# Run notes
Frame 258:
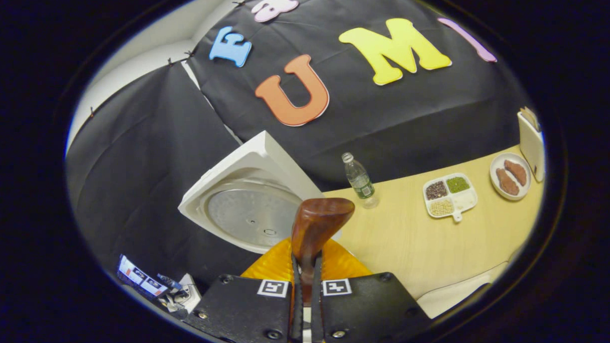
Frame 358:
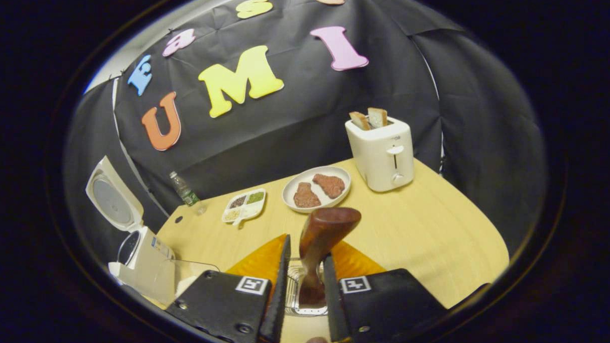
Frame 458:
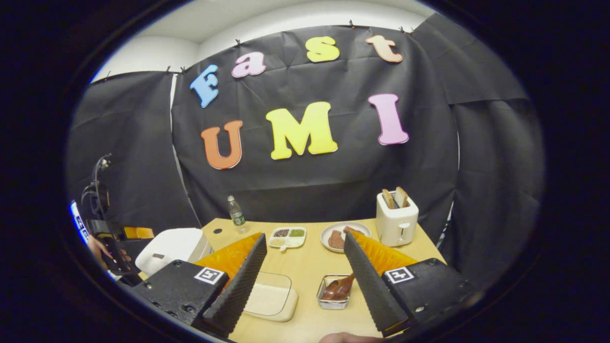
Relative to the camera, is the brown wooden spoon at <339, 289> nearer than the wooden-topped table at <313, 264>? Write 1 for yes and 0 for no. 1
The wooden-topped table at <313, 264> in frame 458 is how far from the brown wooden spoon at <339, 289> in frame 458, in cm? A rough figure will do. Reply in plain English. The Euclidean distance from the brown wooden spoon at <339, 289> in frame 458 to the wooden-topped table at <313, 264> in frame 458 measures 21 cm.
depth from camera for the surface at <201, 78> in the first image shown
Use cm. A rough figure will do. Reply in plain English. Along the camera's viewing axis, the surface at <201, 78> in the first image shown is 69 cm out.
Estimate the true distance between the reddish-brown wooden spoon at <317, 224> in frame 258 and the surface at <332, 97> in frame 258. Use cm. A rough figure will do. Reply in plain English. A string stretched from the reddish-brown wooden spoon at <317, 224> in frame 258 to the surface at <332, 97> in frame 258 would measure 62 cm.
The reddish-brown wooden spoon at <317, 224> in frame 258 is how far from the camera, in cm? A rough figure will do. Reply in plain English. In camera coordinates, the reddish-brown wooden spoon at <317, 224> in frame 258 has a depth of 8 cm.
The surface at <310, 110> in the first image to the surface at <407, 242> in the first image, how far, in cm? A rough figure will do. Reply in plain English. As the crow flies, the surface at <310, 110> in the first image to the surface at <407, 242> in the first image is 64 cm.
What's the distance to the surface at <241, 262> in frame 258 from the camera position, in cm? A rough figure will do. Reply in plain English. In camera coordinates, the surface at <241, 262> in frame 258 has a depth of 101 cm.
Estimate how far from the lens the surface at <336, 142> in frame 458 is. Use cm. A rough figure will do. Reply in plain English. Looking through the camera, the surface at <336, 142> in frame 458 is about 81 cm away.
